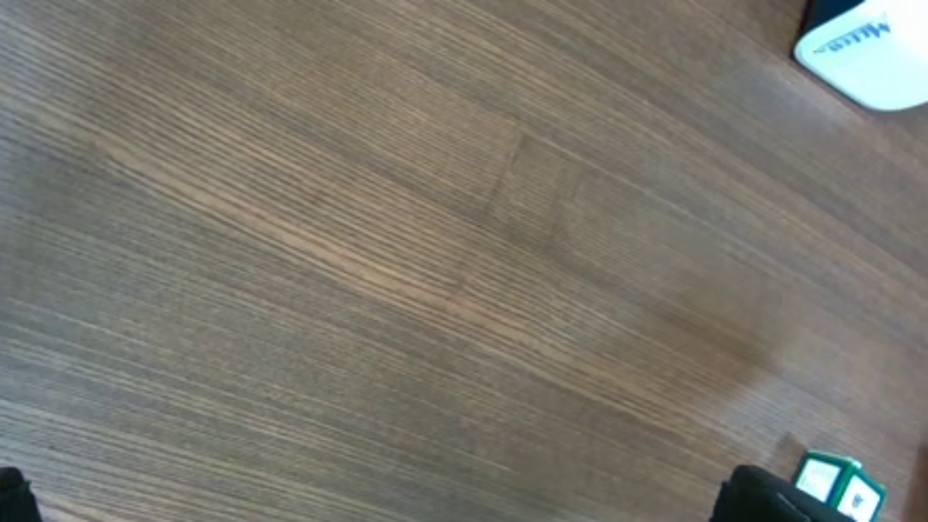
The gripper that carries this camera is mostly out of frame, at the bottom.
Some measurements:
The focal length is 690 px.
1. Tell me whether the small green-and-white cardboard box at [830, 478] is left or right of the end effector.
right
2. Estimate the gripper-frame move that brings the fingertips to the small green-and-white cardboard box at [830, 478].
240 mm to the right, 191 mm down, 204 mm forward
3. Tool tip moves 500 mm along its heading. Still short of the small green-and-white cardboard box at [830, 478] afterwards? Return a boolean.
false
